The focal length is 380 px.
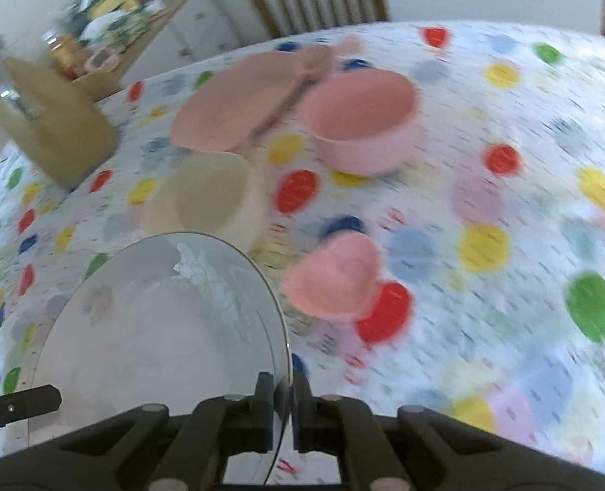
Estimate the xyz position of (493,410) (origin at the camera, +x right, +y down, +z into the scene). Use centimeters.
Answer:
(13.2, 10.7, 21.2)

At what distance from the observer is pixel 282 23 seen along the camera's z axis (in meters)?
1.130

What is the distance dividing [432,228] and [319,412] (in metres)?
0.237

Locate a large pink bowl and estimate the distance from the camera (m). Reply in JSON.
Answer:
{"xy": [365, 121], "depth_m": 0.364}

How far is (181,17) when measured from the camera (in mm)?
907

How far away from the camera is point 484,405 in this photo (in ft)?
0.710

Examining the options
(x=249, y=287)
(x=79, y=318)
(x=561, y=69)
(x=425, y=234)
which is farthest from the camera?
(x=561, y=69)

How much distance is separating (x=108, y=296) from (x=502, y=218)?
0.296 meters

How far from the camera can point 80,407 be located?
0.173 metres

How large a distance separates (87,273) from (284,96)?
1.101ft

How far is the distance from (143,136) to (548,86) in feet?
1.836

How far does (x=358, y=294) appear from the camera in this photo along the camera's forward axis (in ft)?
0.933

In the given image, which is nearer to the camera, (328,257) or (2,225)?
(328,257)

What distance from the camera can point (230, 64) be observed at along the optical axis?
21.28 inches

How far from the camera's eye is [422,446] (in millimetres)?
68

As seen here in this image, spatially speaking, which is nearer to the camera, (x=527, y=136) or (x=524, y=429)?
(x=524, y=429)

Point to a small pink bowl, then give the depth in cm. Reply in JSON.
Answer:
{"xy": [334, 278], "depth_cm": 29.8}

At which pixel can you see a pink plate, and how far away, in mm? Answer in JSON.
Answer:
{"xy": [233, 101], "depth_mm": 488}

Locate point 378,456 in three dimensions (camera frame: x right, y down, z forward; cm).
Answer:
(1.5, 4.0, 6.3)

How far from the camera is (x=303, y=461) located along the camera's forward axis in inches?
9.14
